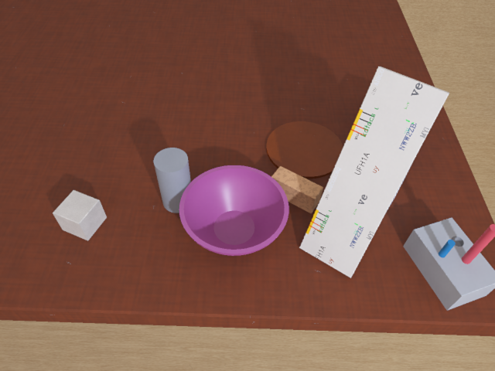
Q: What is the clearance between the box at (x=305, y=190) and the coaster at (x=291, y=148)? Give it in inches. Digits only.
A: 0.6
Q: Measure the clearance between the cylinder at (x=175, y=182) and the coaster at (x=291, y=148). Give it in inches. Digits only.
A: 4.1
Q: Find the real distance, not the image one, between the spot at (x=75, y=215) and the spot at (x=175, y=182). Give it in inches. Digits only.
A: 4.0
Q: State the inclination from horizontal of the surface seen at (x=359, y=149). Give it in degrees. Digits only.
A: 63
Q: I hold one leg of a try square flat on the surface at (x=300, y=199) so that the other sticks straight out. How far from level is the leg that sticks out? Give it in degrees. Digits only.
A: 0
